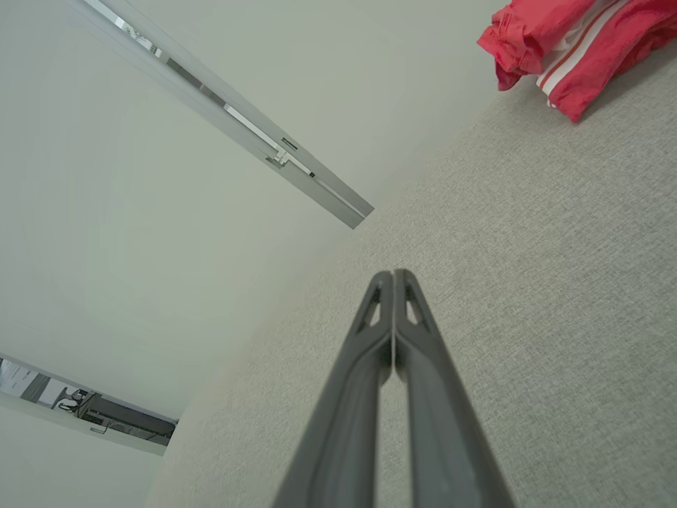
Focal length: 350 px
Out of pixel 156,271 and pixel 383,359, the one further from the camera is pixel 156,271.
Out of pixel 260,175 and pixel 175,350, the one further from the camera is pixel 175,350.
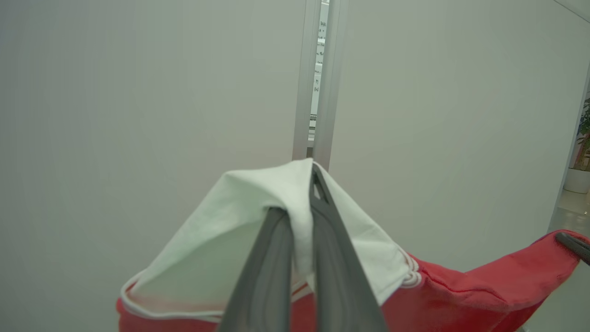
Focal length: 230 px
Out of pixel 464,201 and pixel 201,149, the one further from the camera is pixel 464,201.
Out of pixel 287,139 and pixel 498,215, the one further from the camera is pixel 498,215.
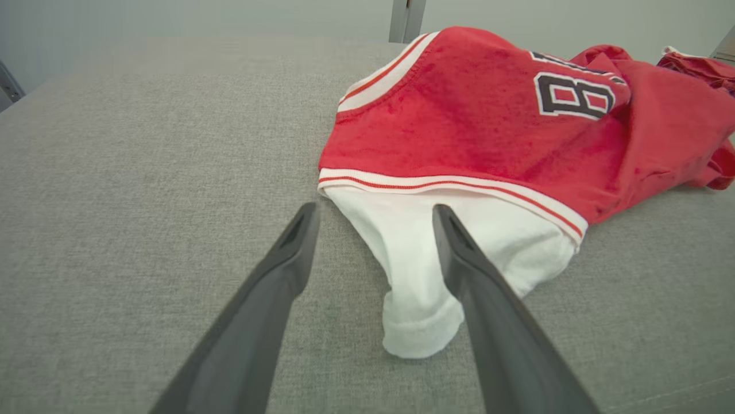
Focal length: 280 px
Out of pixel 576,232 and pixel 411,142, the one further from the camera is pixel 411,142.
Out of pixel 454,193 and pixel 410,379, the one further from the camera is pixel 454,193.
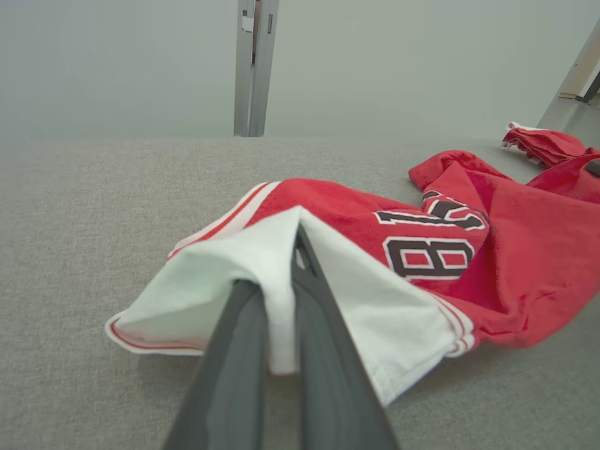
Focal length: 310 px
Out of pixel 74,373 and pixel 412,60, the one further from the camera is pixel 412,60.
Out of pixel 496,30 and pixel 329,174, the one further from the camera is pixel 496,30.
